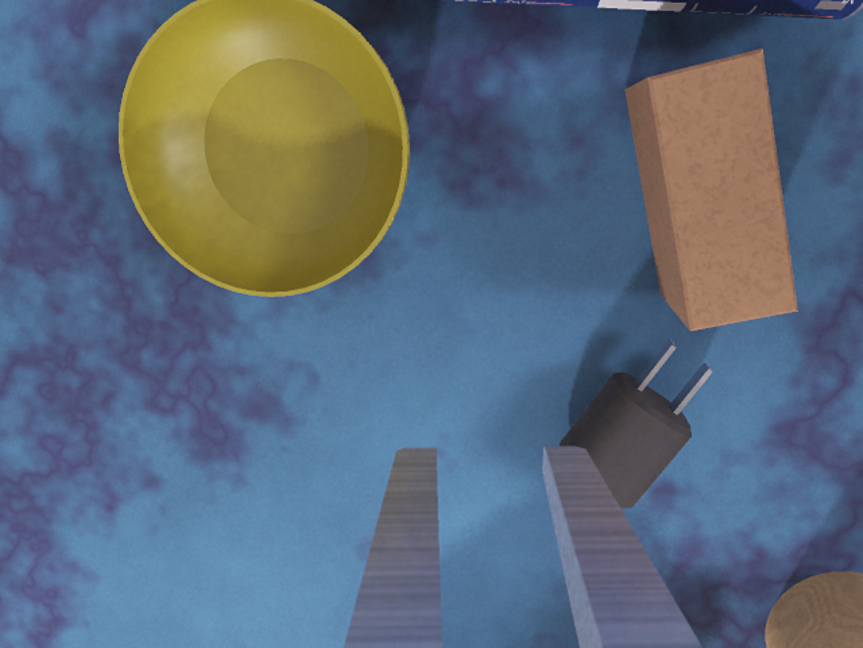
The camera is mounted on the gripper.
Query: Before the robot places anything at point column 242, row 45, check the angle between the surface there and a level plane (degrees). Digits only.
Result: 37
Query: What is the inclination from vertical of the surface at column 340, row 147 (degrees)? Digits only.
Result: 90
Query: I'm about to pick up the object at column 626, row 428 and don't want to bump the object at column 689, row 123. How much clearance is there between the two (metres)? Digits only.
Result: 0.012
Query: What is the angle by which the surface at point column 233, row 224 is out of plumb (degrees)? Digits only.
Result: 58
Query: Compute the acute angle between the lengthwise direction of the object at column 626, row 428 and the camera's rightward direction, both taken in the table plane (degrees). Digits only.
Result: 57
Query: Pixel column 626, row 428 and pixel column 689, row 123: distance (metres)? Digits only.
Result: 0.086
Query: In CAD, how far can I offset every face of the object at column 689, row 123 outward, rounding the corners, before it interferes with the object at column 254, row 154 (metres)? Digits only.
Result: 0.060
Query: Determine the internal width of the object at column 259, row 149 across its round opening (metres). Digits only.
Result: 0.081
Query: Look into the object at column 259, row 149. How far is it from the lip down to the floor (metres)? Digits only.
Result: 0.022
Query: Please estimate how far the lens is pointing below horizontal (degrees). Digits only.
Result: 74
